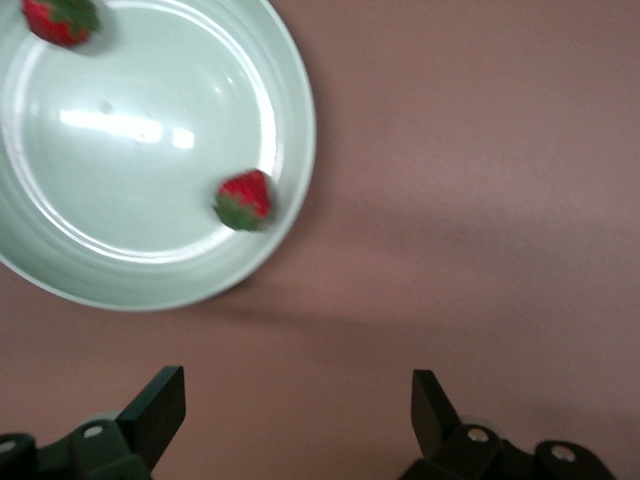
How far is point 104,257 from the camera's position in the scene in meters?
0.232

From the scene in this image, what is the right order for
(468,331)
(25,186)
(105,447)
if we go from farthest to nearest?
(468,331)
(25,186)
(105,447)

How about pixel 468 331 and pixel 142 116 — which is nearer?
pixel 142 116

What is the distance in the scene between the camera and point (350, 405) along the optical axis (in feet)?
0.873

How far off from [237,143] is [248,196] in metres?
0.038

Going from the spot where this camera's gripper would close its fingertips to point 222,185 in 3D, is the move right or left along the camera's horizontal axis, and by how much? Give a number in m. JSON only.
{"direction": "left", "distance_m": 0.045}

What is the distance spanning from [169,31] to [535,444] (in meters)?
0.367

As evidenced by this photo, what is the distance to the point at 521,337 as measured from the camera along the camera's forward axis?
0.266 metres

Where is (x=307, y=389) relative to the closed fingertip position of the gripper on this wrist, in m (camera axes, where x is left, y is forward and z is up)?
(0.000, 0.097, -0.036)

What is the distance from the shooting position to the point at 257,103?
222 mm

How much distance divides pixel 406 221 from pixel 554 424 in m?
0.191

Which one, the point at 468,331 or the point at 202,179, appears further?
the point at 468,331

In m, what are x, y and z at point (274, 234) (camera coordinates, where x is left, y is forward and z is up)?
(0.027, 0.218, 0.006)

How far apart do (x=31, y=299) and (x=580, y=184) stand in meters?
0.356

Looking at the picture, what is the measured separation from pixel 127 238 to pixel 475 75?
0.233 metres

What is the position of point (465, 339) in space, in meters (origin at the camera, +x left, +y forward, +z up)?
(-0.097, 0.263, -0.065)

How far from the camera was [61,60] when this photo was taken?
0.214 meters

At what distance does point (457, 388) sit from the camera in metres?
0.270

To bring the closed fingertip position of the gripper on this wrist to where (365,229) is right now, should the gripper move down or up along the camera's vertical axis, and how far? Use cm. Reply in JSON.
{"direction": "up", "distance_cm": 7.2}

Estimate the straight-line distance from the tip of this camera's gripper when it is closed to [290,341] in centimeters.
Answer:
9.1

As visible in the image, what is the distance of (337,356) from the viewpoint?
0.259 metres

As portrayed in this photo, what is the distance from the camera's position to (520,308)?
10.32 inches

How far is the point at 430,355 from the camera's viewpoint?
26.3 centimetres

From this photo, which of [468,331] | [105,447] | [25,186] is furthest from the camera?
[468,331]

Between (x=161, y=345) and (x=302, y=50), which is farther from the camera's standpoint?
(x=161, y=345)

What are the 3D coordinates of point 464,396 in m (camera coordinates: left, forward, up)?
(-0.100, 0.271, -0.107)
